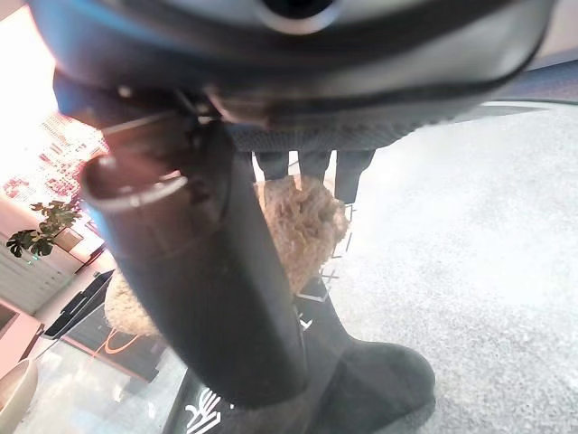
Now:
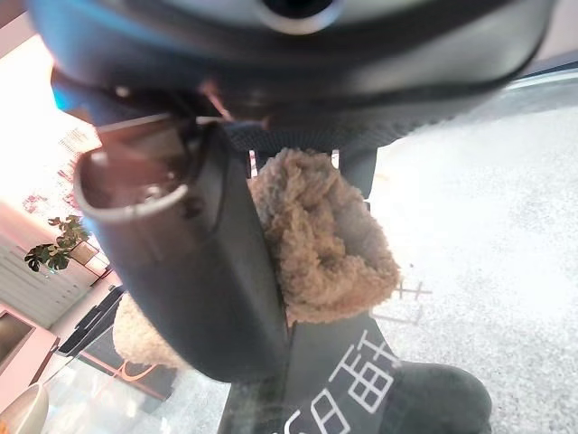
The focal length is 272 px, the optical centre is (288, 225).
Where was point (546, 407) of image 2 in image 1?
[483, 382]
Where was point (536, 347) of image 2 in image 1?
[479, 331]
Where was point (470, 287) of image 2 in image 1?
[429, 277]
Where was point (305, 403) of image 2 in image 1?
hidden
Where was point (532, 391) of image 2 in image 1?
[472, 369]
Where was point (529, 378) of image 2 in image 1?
[471, 357]
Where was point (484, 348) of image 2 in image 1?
[436, 331]
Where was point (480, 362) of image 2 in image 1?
[432, 343]
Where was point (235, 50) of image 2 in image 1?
on the gripper
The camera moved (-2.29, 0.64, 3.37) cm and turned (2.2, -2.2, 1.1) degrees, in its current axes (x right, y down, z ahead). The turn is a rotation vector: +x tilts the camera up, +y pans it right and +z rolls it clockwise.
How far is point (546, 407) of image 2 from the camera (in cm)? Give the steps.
Match in image 1: (483, 382)
Lens distortion: too large to triangulate
Depth ≈ 30.4 cm
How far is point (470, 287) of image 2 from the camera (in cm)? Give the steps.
Match in image 1: (429, 277)
Lens distortion: small
With the camera's turn undone = (429, 277) rotated by (-2.2, 2.2, -1.1) degrees = (445, 286)
Disparity in x = 445 - 470 = -25 px
Pixels from centre = 445 - 288 = 157 px
Depth = (focal length * move right - pixels from centre * move ahead) / disparity = (272 * (-2.29) - 157 * 3.37) / (-25) = (-622.88 - 529.09) / (-25) = -1151.97 / (-25) = 46.1 cm
